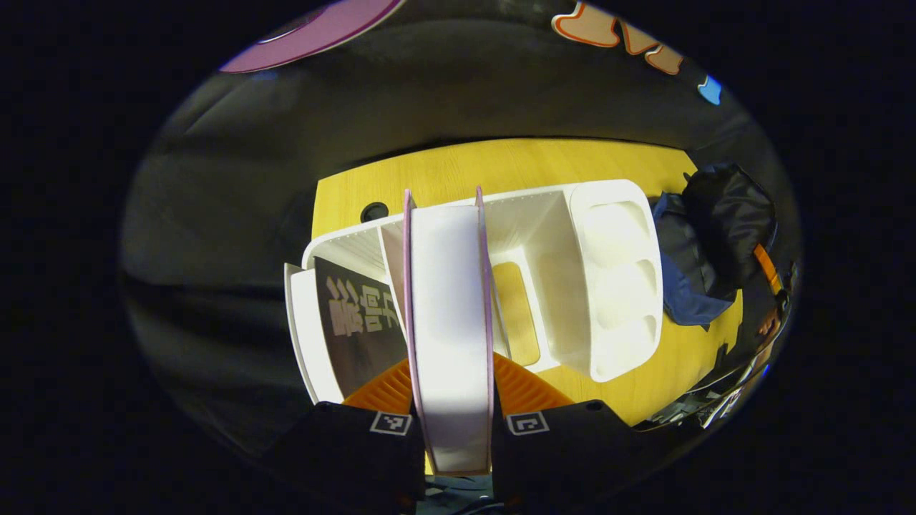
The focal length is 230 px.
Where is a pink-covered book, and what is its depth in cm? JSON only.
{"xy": [449, 315], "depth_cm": 9.9}
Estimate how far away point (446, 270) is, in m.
0.104
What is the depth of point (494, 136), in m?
0.391
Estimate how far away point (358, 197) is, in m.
0.383
